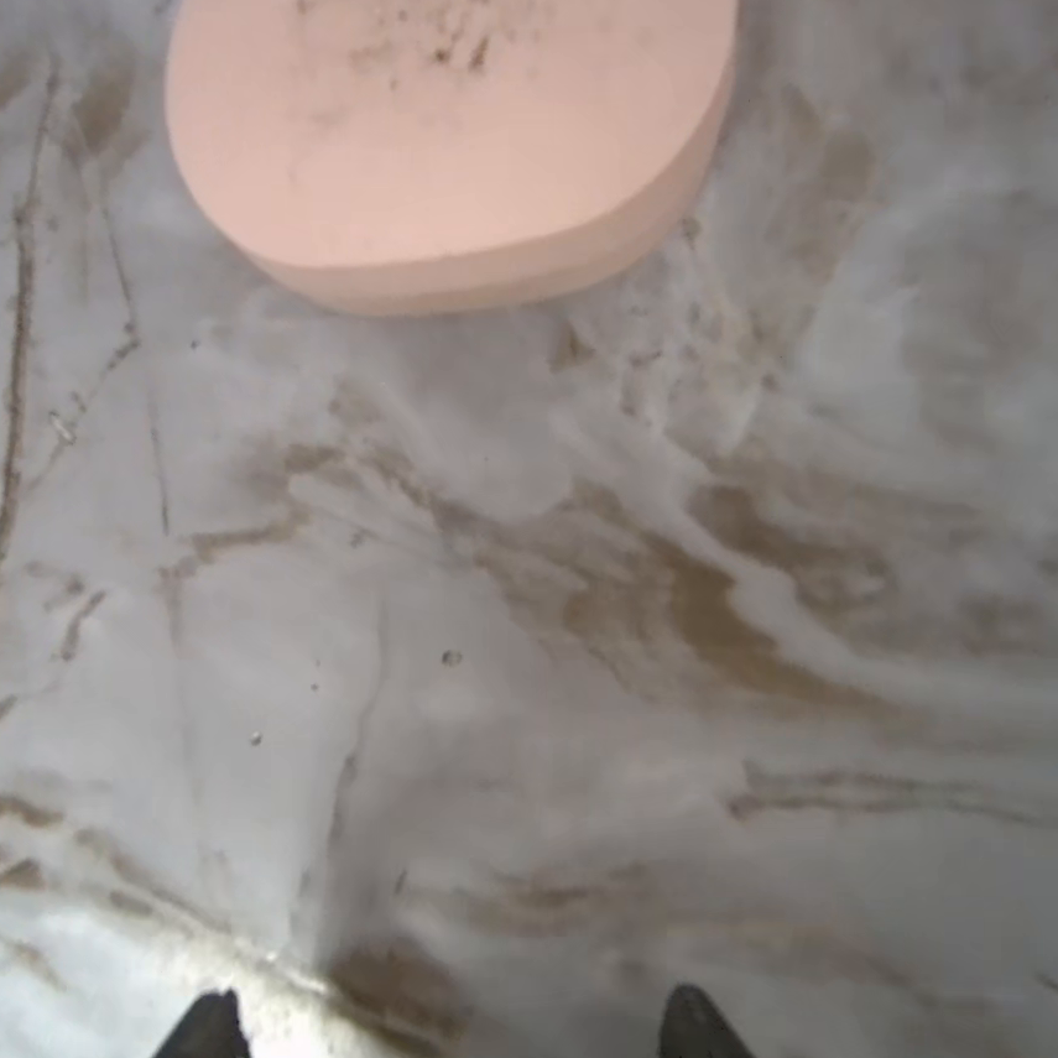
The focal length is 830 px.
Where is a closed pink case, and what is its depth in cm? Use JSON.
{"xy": [452, 73], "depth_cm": 8.1}
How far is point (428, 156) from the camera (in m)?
0.08
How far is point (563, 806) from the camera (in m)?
0.10
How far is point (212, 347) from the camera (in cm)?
11.5
